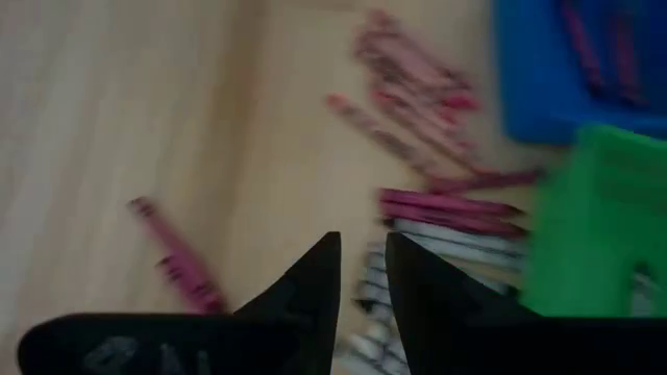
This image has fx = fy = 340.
Question: In 3D, how far are the fingertips from the pink crayon at pixel (183, 269)? Roughly is fine. Reply in plain English.
Answer: The Euclidean distance from the gripper fingertips to the pink crayon at pixel (183, 269) is 13 cm.

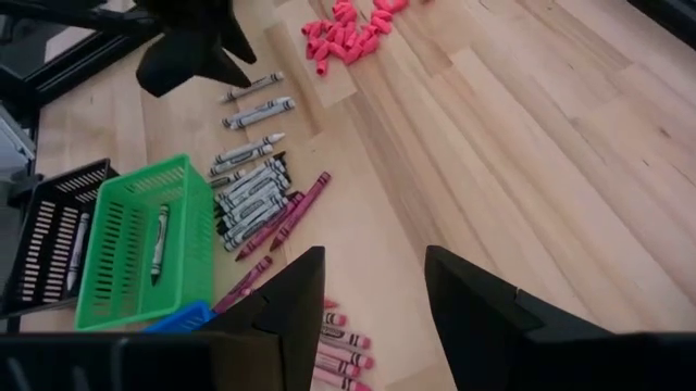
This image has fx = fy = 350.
Question: In 3D, how far are the fingertips from the blue basket at pixel (191, 316)? Roughly is fine. Reply in plain English.
Answer: The Euclidean distance from the gripper fingertips to the blue basket at pixel (191, 316) is 23 cm.

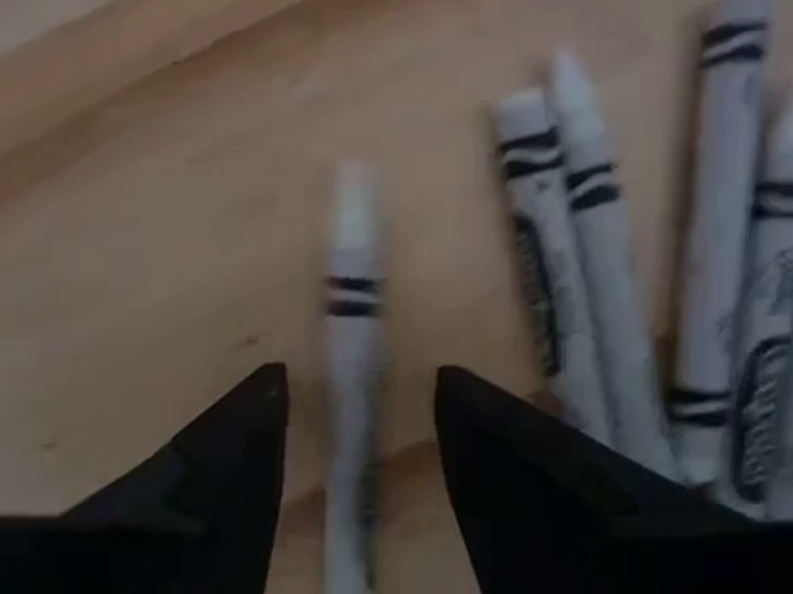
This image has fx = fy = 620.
Question: In 3D, how far are the fingertips from the grey-silver crayon at pixel (734, 35)? Roughly is fine. Reply in plain English.
Answer: The Euclidean distance from the gripper fingertips to the grey-silver crayon at pixel (734, 35) is 9 cm.

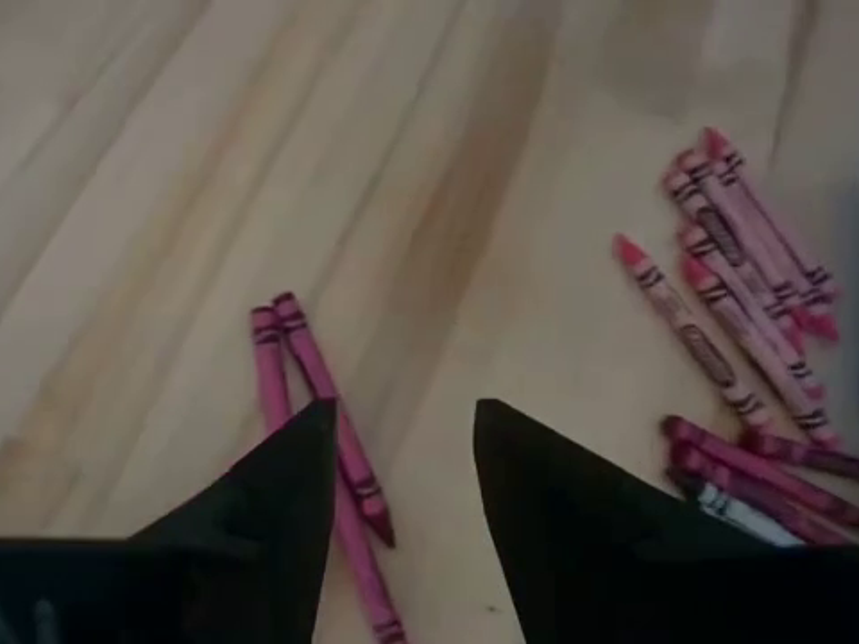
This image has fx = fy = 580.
Question: In 3D, how far are the fingertips from the thin magenta wax crayon at pixel (380, 610)? Roughly is fine. Reply in plain English.
Answer: The Euclidean distance from the gripper fingertips to the thin magenta wax crayon at pixel (380, 610) is 10 cm.

